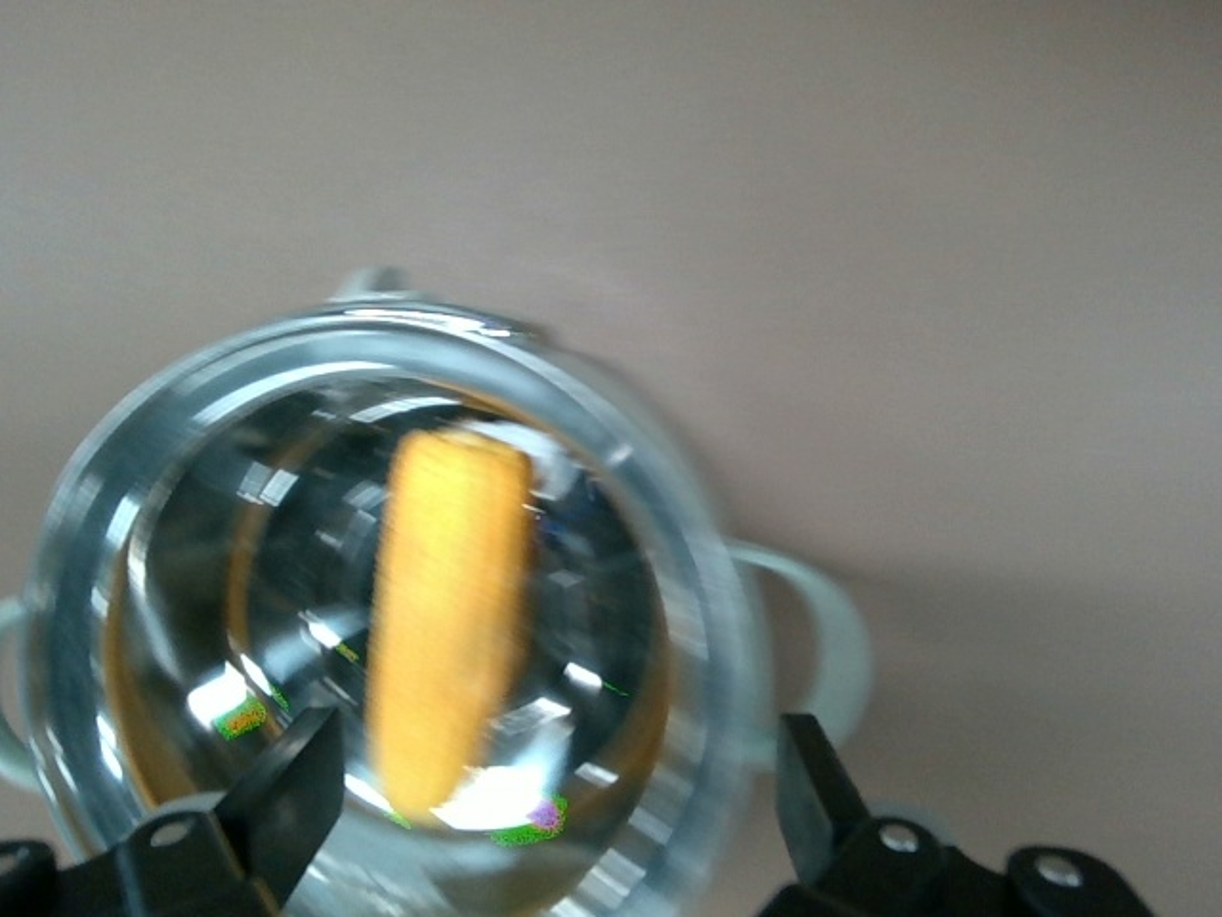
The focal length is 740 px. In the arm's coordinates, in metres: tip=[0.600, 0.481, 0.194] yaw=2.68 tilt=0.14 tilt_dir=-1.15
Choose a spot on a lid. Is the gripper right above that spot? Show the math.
Lid: pixel (210, 564)
Spot straight below the gripper: (633, 571)
Offset right in the picture: about -0.159 m
Offset up in the picture: about 0.017 m
Picture right, in the arm's axes = (cos(yaw), sin(yaw)) = (cos(2.68), sin(2.68)) = (-0.895, 0.445)
Picture up, in the arm's axes = (-sin(yaw), cos(yaw)) = (-0.445, -0.895)
Move = offset right * picture right + offset up * picture up = -0.159 * (-0.895, 0.445) + 0.017 * (-0.445, -0.895) = (0.135, -0.086) m
Goal = tip + move = (0.600, 0.481) + (0.135, -0.086) = (0.735, 0.395) m
Distance to move = sqrt(0.135^2 + (-0.086)^2) = 0.160 m
Lined up (within 0.02 m)? 0.160 >= 0.02, so no
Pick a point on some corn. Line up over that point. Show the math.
Corn: pixel (447, 640)
Spot straight below the gripper: (633, 571)
Offset right in the picture: about -0.065 m
Offset up in the picture: about -0.012 m
Picture right, in the arm's axes = (cos(yaw), sin(yaw)) = (cos(2.68), sin(2.68)) = (-0.895, 0.445)
Picture up, in the arm's axes = (-sin(yaw), cos(yaw)) = (-0.445, -0.895)
Move = offset right * picture right + offset up * picture up = -0.065 * (-0.895, 0.445) + (-0.012) * (-0.445, -0.895) = (0.064, -0.018) m
Goal = tip + move = (0.600, 0.481) + (0.064, -0.018) = (0.664, 0.463) m
Distance to move = sqrt(0.064^2 + (-0.018)^2) = 0.066 m
Lined up already (within 0.02 m)? 0.066 >= 0.02, so no
